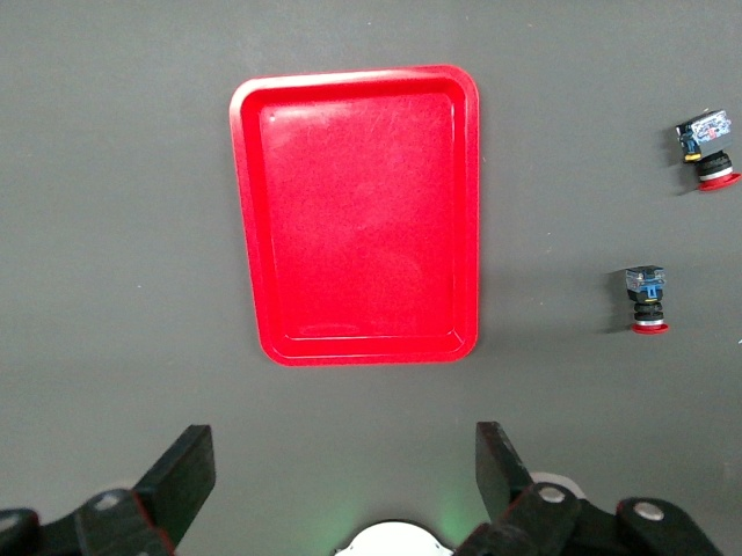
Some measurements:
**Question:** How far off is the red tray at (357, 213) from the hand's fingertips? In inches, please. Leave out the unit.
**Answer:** 15.4

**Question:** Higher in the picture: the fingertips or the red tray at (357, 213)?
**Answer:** the red tray at (357, 213)

